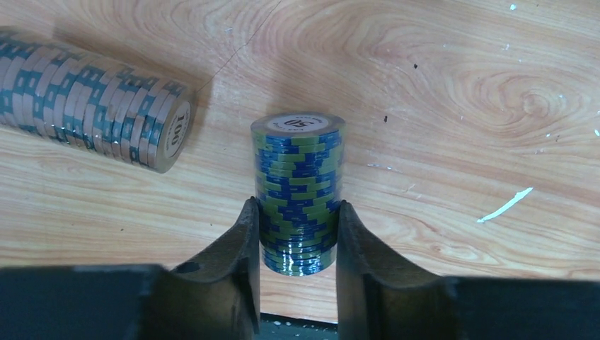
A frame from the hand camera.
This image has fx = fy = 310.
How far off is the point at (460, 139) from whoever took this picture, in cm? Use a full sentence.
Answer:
The point at (460, 139) sits 15.5 cm from the camera.
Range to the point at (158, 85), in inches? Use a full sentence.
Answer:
The point at (158, 85) has a depth from the camera of 4.5 in.
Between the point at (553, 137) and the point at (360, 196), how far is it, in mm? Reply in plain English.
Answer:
Straight-line distance, the point at (360, 196) to the point at (553, 137): 103 mm.
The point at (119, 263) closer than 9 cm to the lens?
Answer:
No
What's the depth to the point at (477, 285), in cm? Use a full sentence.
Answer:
Seen from the camera, the point at (477, 285) lies at a depth of 4.0 cm.
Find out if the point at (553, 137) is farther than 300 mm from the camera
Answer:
No
